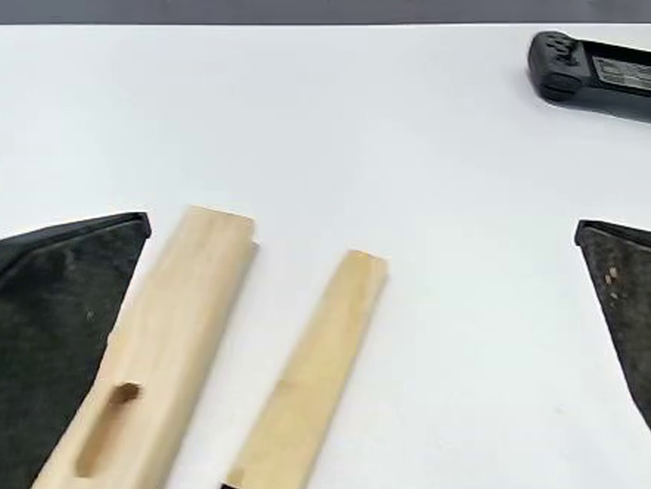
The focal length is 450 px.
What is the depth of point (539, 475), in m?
0.16
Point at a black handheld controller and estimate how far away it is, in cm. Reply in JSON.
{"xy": [642, 83], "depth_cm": 41.2}
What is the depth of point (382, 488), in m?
0.15
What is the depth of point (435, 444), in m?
0.17
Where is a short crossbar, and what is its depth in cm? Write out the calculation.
Pixel: (304, 398)
Endpoints: (278, 382), (333, 410)
Size in the image = sqrt((333 - 278)^2 + (410 - 382)^2) = 62 px
True size: about 2.4 cm
Depth = focal length * true size / size in the image = 450 * 2.4 / 62 = 17.4 cm
